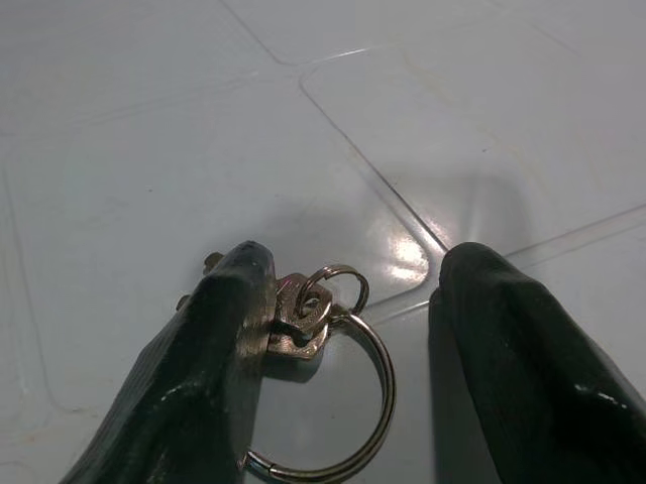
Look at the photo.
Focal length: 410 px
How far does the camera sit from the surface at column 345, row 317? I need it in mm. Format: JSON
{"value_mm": 104}

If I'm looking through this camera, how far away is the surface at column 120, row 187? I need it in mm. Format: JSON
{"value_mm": 134}

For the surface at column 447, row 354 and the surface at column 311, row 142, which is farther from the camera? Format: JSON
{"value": "surface at column 311, row 142"}

